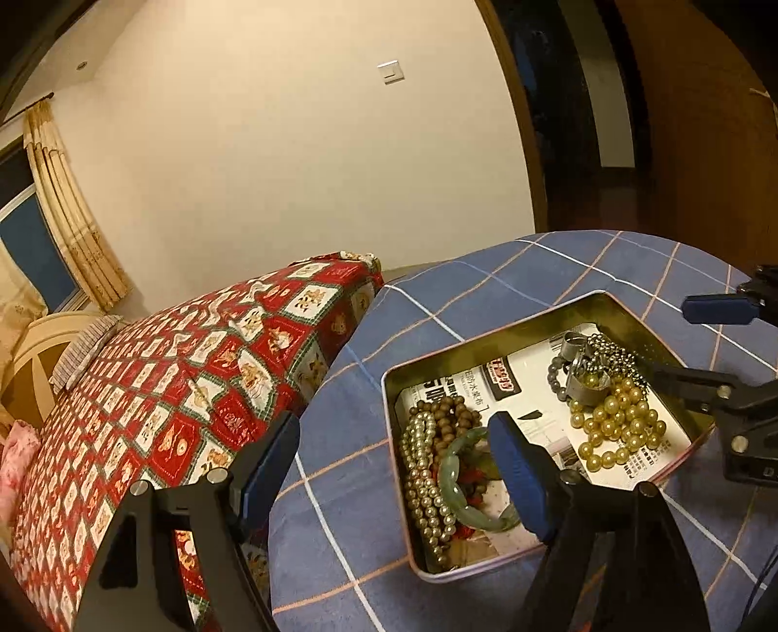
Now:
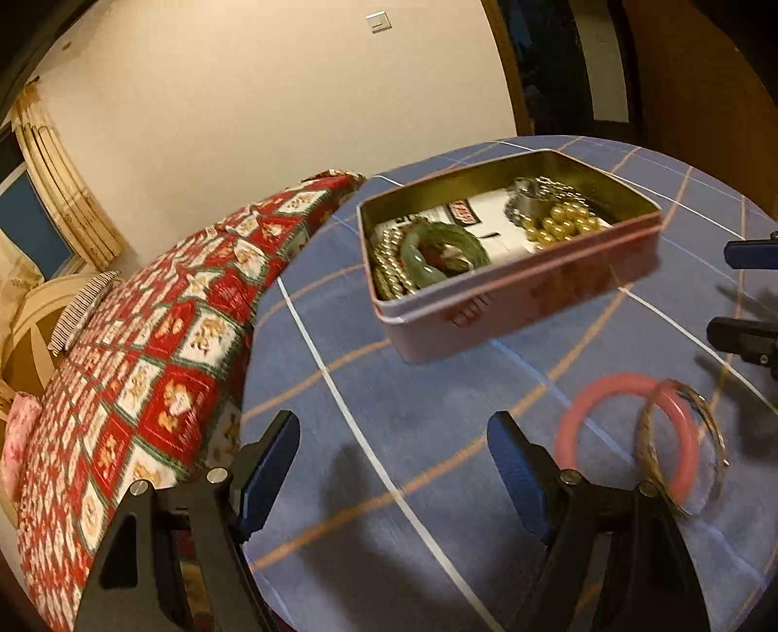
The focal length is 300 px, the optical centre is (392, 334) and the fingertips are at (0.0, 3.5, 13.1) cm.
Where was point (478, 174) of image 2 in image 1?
[520, 327]
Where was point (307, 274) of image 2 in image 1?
[324, 446]
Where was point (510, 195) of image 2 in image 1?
[555, 351]
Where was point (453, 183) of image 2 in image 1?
[493, 343]
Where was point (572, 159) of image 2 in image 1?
[626, 310]
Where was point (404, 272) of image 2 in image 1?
[439, 496]
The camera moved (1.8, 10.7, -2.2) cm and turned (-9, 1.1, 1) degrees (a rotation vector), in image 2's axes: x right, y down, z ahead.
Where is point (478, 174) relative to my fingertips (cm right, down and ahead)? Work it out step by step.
In image 1: (520, 327)
Lens distortion: too large to triangulate
Estimated depth ≈ 23.8 cm
Right of the camera ≈ 7.9 cm
Down from the camera ≈ -14.7 cm
Offset = (right, down, depth) - fingertips = (7.9, -14.7, 23.8) - (0.0, 3.5, 13.1) = (7.9, -18.2, 10.7) cm
Is that point where the fingertips would close? no
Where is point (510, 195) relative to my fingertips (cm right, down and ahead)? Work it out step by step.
In image 1: (555, 351)
Lens distortion: too large to triangulate
Estimated depth ≈ 25.0 cm
Right of the camera ≈ 11.4 cm
Down from the camera ≈ -13.5 cm
Offset = (right, down, depth) - fingertips = (11.4, -13.5, 25.0) - (0.0, 3.5, 13.1) = (11.4, -17.0, 11.9) cm
Is that point where the fingertips would close? no
